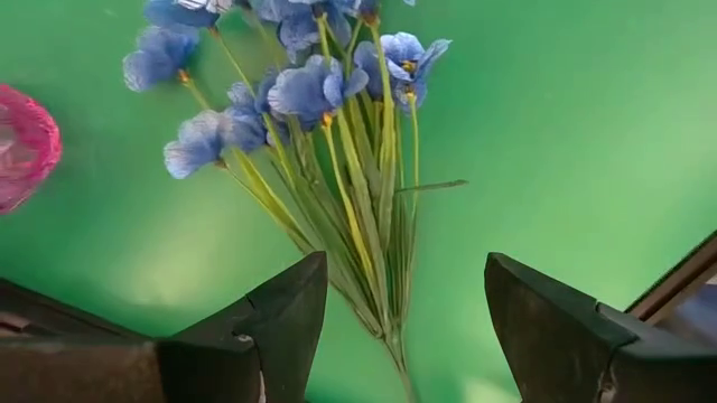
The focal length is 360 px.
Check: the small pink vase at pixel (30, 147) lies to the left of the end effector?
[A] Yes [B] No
[A] Yes
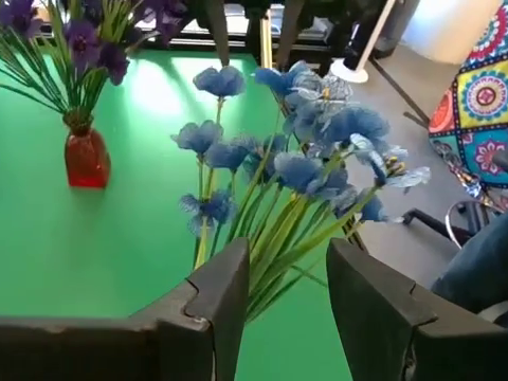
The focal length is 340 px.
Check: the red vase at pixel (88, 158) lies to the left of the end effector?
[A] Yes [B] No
[A] Yes
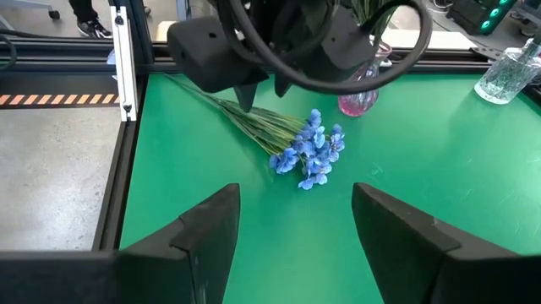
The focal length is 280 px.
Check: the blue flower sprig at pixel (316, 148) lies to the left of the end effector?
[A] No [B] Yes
[A] No
